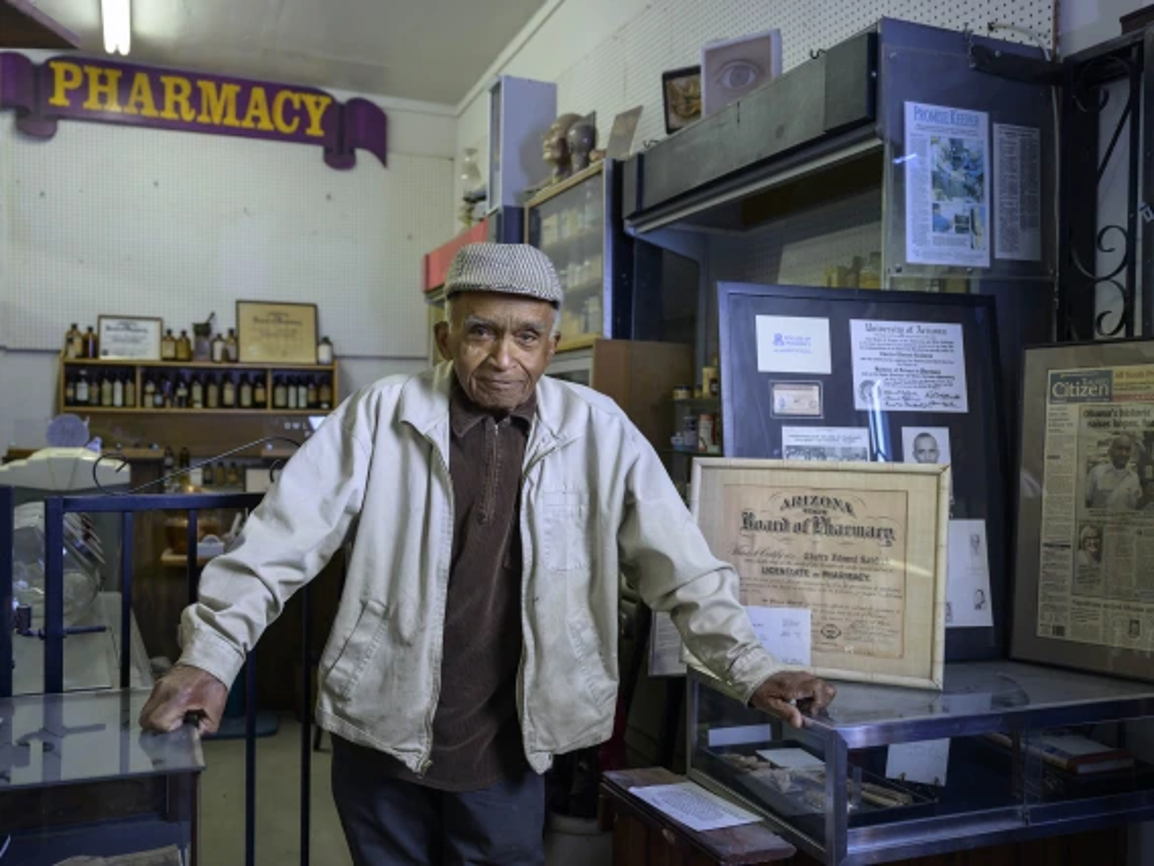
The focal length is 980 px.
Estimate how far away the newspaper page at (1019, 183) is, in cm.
232.8
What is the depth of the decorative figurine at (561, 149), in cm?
457.4
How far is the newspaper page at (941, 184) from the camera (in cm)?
225.4
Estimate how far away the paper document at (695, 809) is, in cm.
179.5
